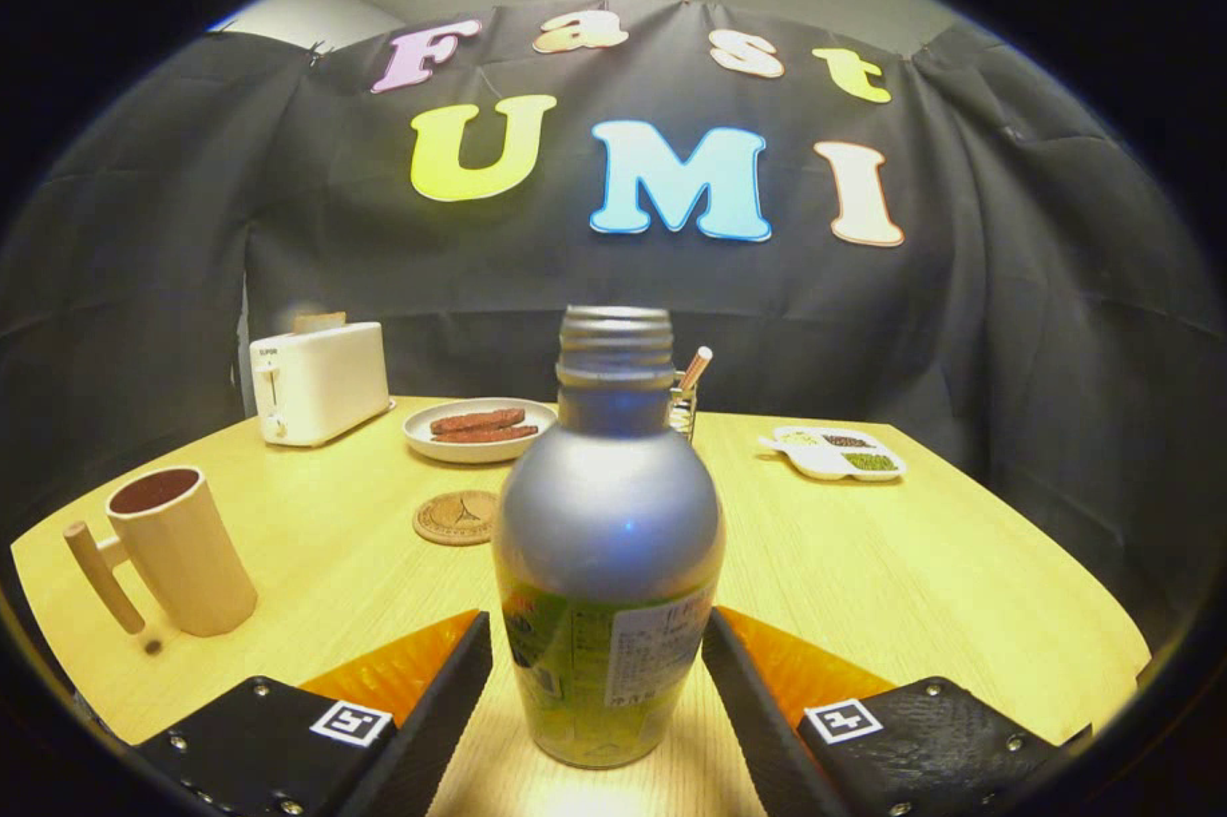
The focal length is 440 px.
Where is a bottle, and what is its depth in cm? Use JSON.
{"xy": [608, 575], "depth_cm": 8.9}
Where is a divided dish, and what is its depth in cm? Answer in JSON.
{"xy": [836, 455], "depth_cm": 44.7}
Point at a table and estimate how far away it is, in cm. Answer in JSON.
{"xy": [909, 575], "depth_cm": 24.5}
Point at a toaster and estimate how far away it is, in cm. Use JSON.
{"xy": [320, 381], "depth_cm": 48.3}
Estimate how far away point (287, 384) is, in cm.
45.4
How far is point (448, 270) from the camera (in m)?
0.753
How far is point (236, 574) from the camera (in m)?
0.193
